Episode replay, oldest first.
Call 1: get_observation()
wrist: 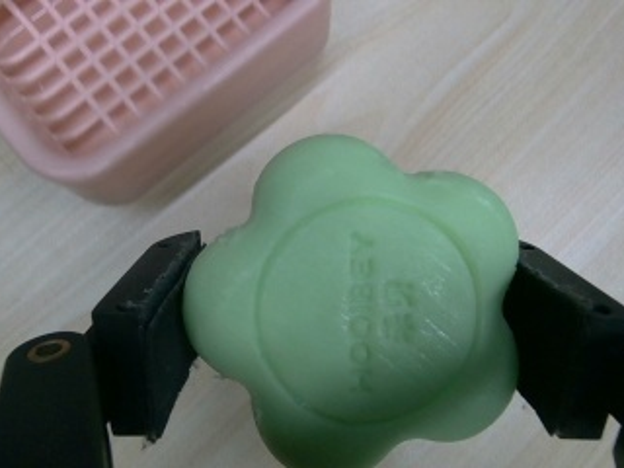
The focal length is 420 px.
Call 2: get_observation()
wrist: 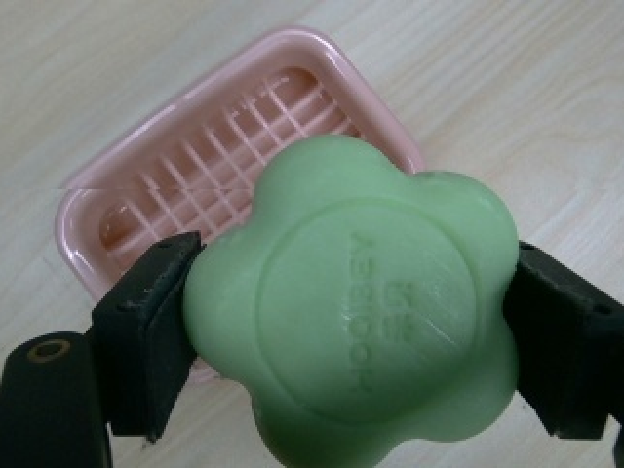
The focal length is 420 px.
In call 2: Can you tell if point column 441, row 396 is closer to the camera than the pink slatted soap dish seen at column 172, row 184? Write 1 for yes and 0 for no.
1
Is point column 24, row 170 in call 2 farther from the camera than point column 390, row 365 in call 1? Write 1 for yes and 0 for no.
1
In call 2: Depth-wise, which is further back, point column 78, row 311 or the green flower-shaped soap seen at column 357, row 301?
point column 78, row 311
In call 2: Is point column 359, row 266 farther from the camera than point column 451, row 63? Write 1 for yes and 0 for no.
0
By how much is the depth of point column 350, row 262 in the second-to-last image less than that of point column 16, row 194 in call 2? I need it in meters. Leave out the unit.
0.103
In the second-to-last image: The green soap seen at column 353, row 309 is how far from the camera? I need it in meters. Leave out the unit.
0.070
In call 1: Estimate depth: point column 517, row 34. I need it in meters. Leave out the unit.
0.177
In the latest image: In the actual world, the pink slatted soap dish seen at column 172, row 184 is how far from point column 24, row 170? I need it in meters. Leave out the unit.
0.069
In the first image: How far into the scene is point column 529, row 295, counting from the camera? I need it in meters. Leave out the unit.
0.080
